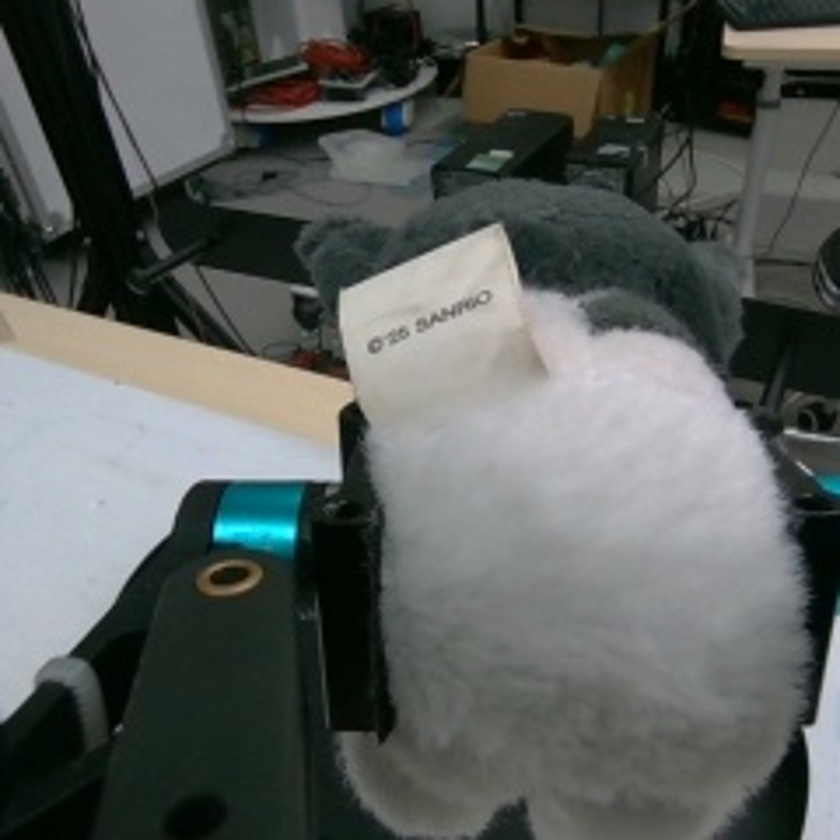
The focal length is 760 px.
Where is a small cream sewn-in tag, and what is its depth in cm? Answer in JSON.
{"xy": [435, 337], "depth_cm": 8.4}
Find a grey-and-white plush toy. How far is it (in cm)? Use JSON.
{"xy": [596, 645], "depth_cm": 6.9}
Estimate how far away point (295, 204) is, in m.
2.349
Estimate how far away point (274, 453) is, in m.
0.460
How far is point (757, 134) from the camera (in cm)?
154.0
